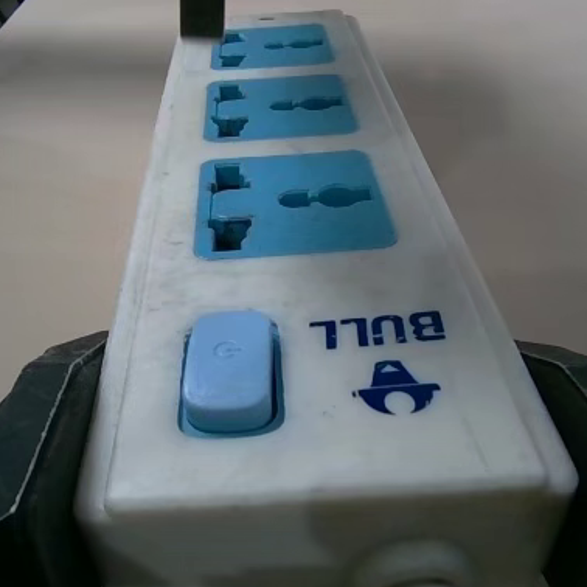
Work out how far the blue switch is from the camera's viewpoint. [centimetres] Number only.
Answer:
7.1
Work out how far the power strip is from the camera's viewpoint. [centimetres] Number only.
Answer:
6.7
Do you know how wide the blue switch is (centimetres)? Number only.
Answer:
1.1
